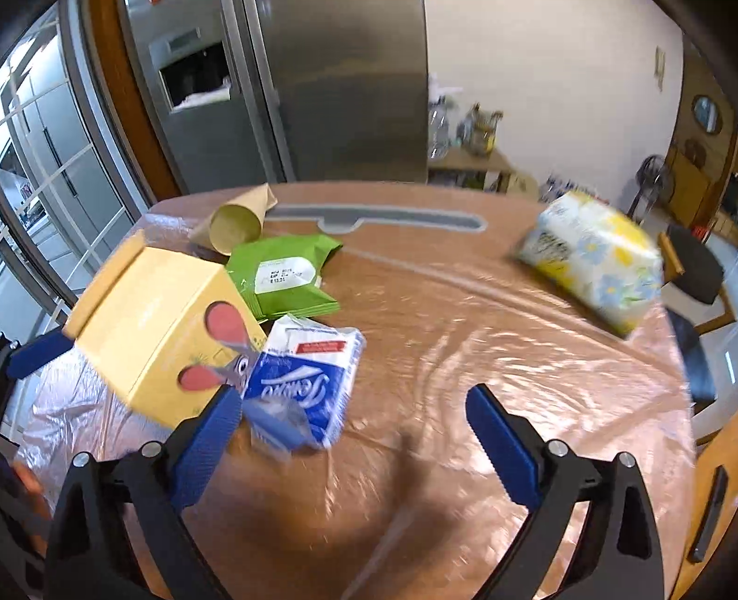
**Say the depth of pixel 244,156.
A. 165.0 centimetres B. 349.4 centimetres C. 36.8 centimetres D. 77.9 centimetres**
D

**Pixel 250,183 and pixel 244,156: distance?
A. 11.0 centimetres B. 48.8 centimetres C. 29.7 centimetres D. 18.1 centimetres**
A

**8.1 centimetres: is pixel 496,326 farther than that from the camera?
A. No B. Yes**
B

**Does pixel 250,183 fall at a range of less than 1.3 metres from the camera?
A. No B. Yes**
B

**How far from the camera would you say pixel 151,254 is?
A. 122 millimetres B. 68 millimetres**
A

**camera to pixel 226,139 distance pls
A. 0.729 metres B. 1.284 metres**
A

